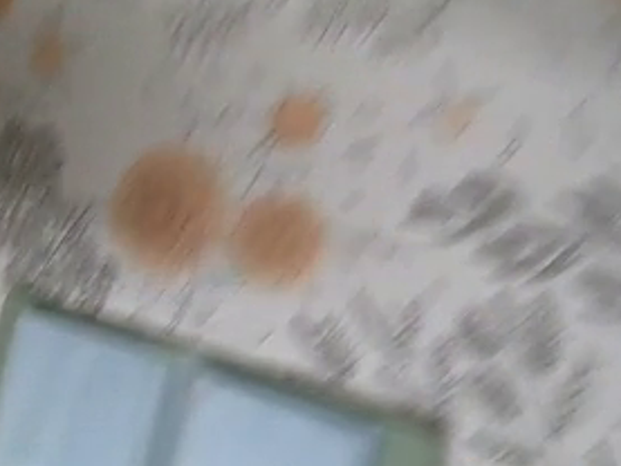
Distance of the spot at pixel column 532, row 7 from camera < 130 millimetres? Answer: No
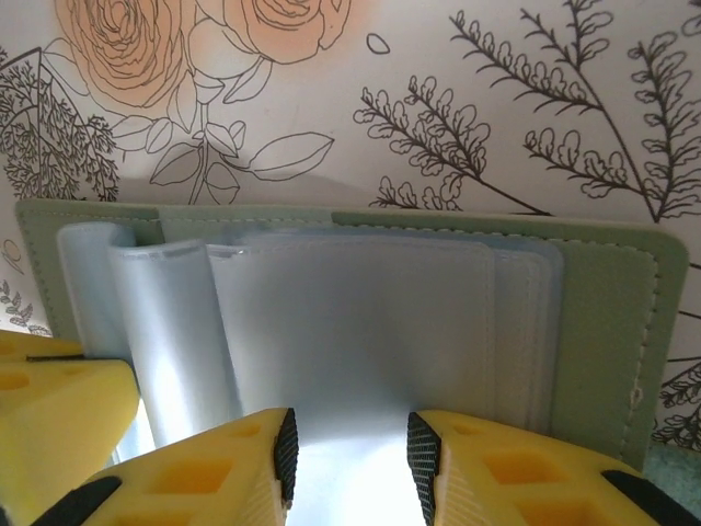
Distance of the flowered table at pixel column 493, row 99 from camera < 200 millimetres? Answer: Yes
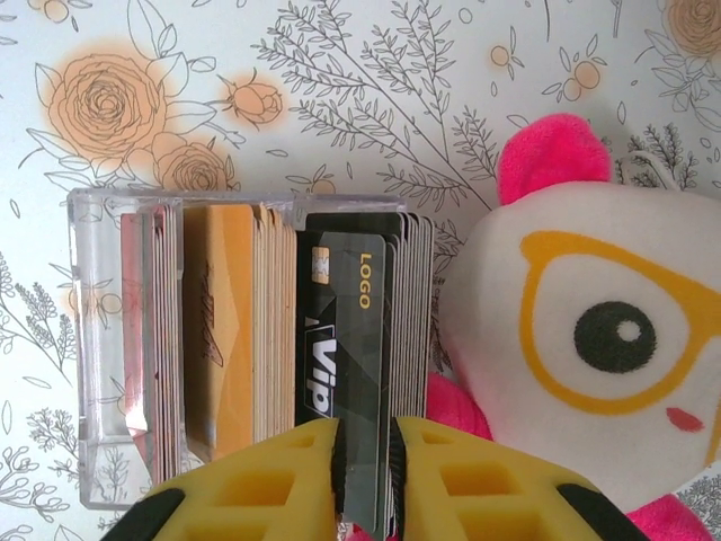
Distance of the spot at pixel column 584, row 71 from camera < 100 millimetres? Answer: No
